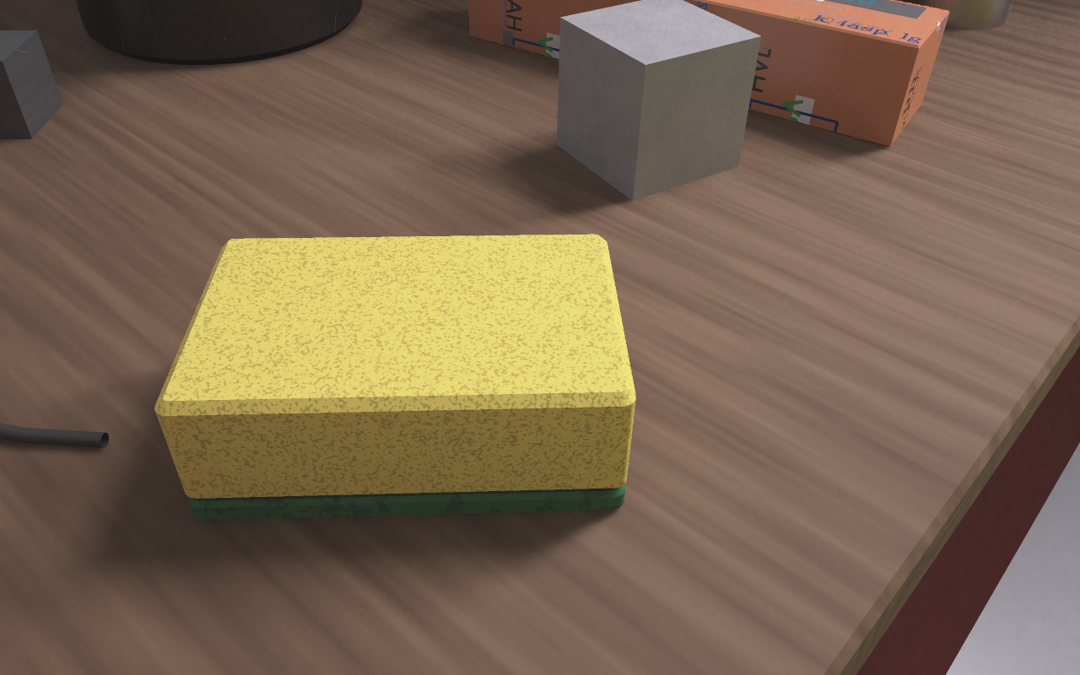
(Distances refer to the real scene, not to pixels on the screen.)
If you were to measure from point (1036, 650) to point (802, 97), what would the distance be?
39.91 inches

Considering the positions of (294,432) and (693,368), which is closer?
(294,432)

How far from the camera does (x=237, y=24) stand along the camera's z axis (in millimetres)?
363

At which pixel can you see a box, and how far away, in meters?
(799, 56), 0.323 meters

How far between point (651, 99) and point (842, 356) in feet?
0.324

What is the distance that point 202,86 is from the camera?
357 mm

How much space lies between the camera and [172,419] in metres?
0.166

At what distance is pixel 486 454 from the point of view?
176 mm

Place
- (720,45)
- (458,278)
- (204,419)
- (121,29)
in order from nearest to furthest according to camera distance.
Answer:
(204,419), (458,278), (720,45), (121,29)

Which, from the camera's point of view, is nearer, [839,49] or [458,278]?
[458,278]

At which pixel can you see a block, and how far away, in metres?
(654, 93), 0.270 metres

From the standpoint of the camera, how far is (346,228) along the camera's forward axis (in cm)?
27.6

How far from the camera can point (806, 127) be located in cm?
33.5

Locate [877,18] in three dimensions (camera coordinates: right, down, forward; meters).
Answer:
(0.123, -0.116, 0.319)

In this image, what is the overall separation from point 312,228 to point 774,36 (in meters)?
0.182

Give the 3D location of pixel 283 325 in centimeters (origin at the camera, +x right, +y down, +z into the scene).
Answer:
(-5.4, -0.3, 18.4)

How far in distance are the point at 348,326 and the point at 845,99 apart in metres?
0.223

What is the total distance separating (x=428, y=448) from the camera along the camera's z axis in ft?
0.573

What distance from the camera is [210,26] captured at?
36.0cm
